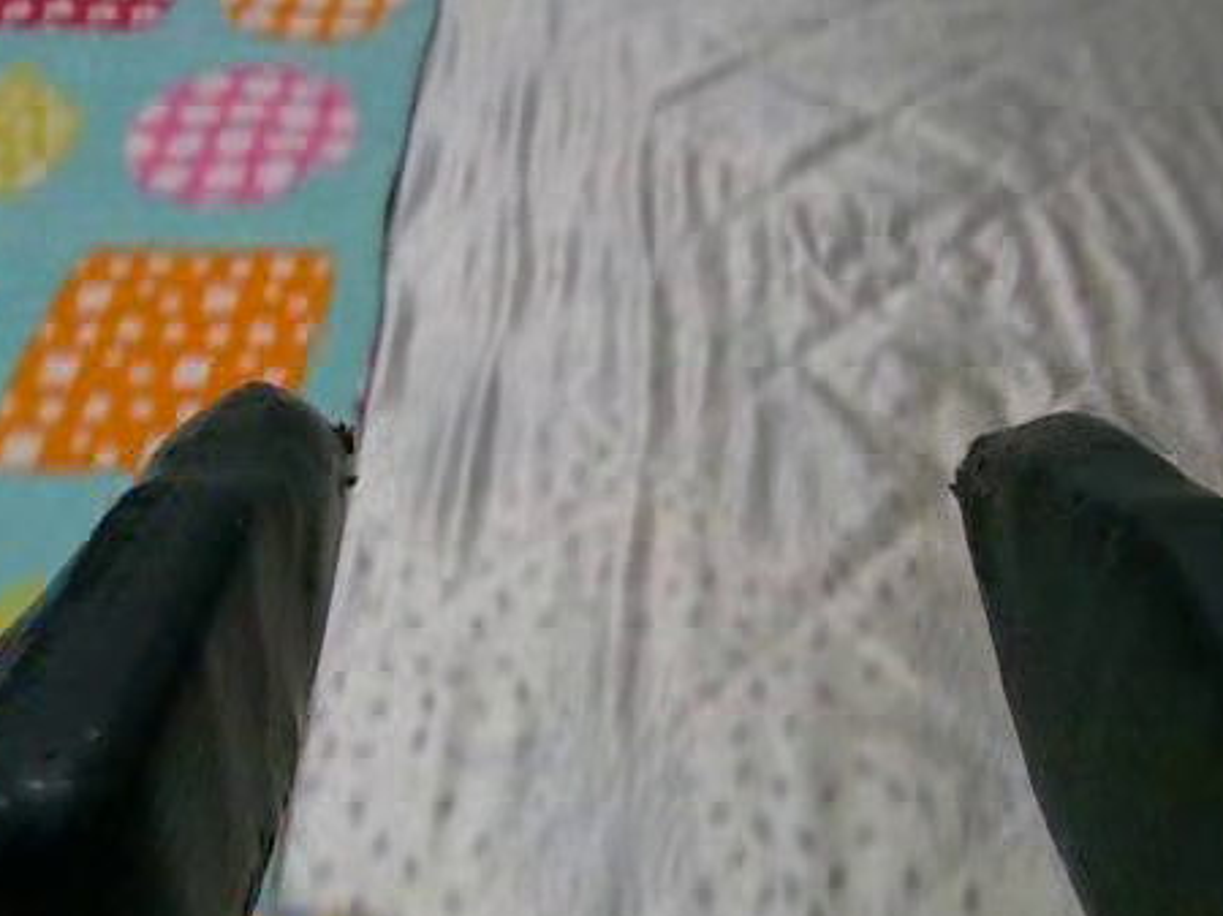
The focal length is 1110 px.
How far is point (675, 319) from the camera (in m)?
0.52
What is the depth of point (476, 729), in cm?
38.5
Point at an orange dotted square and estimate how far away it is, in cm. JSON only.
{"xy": [148, 335], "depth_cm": 50.7}
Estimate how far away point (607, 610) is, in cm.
41.6
